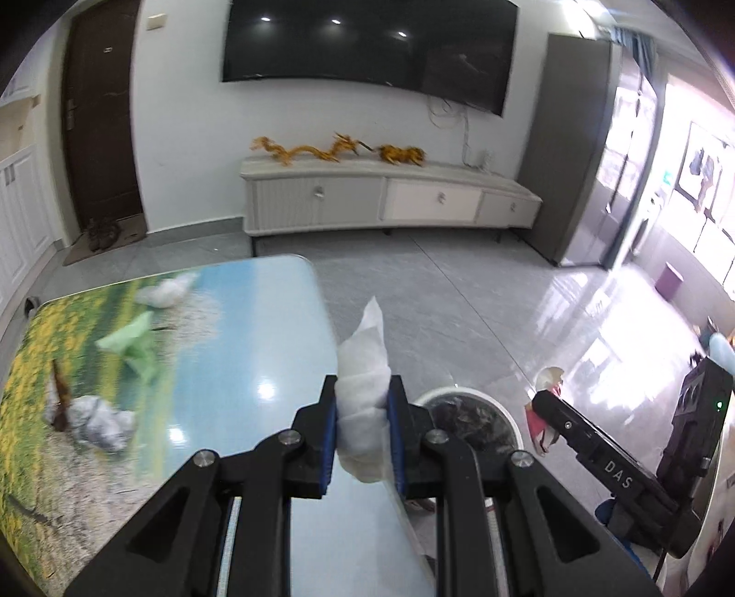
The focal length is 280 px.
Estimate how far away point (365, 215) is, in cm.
127.8
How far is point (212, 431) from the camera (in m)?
0.216
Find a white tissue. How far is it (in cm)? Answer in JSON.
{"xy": [363, 372], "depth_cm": 11.3}
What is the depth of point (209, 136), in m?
1.003
